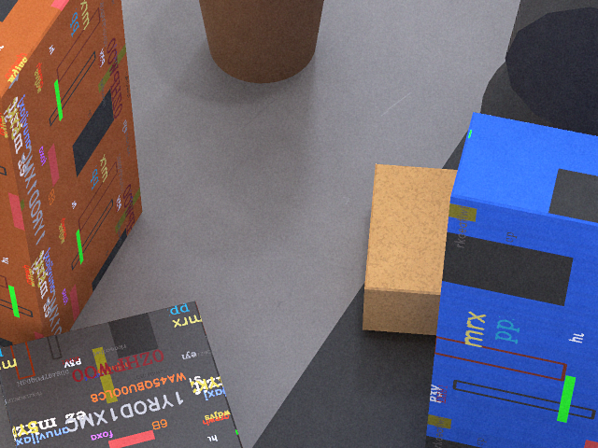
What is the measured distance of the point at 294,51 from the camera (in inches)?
37.13

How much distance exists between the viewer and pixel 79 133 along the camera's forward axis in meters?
0.806

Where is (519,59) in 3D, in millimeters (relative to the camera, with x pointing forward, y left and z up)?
(822, -89, 67)

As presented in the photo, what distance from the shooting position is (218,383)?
82.3cm

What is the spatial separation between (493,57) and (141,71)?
0.552ft

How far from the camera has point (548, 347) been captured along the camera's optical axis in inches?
29.85

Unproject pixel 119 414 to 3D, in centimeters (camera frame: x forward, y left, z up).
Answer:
(81.4, 7.2, -7.7)

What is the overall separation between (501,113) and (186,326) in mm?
176

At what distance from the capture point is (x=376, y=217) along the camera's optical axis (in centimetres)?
86.9

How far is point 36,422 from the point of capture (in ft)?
2.664

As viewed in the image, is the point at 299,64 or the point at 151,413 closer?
the point at 151,413

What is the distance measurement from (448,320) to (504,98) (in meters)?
0.176

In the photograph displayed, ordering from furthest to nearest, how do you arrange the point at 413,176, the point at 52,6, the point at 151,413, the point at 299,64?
1. the point at 299,64
2. the point at 413,176
3. the point at 151,413
4. the point at 52,6

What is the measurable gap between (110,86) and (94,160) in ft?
0.107

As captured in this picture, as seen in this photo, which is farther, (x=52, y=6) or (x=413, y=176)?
(x=413, y=176)

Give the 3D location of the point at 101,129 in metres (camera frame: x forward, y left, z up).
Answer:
(0.827, 0.081, 0.039)

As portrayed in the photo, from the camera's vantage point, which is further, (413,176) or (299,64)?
(299,64)

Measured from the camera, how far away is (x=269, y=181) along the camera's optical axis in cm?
92.2

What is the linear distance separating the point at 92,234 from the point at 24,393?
0.257 feet

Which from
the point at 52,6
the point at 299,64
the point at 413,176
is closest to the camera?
the point at 52,6

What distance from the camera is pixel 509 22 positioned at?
981 millimetres

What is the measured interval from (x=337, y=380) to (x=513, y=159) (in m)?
0.183

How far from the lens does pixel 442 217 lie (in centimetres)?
87.0
